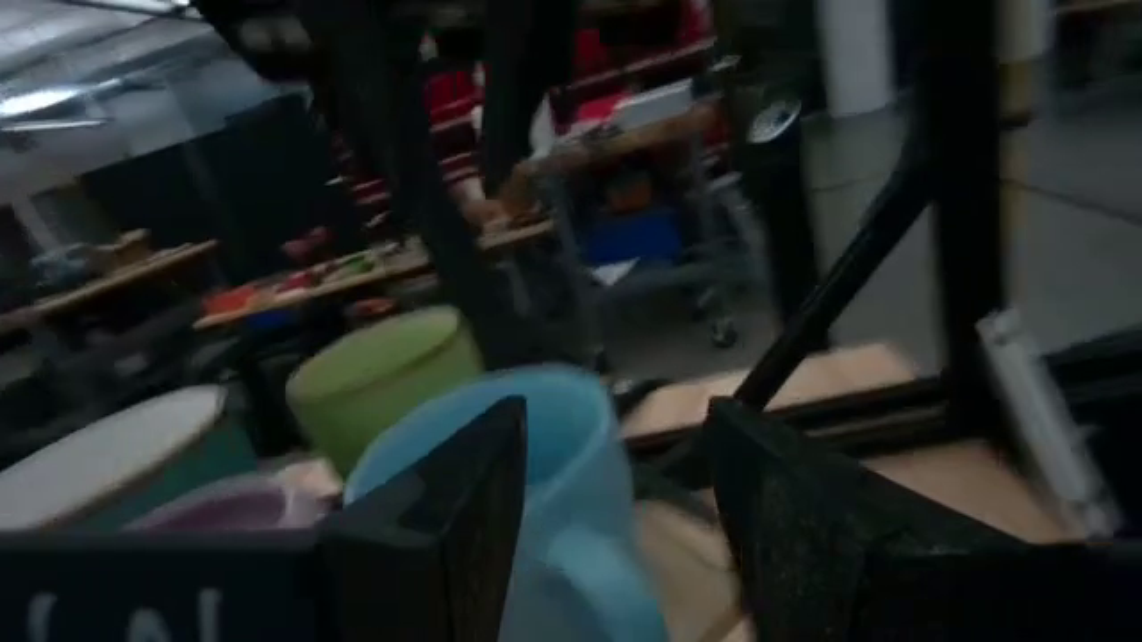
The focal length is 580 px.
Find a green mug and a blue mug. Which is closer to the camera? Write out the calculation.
Green mug: at (395, 364), depth ≈ 25.3 cm
Blue mug: at (580, 594), depth ≈ 14.1 cm
Depths: 14.1 < 25.3
Answer: blue mug
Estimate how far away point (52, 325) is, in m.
2.816
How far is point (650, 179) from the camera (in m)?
2.816
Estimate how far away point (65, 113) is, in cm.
389.6
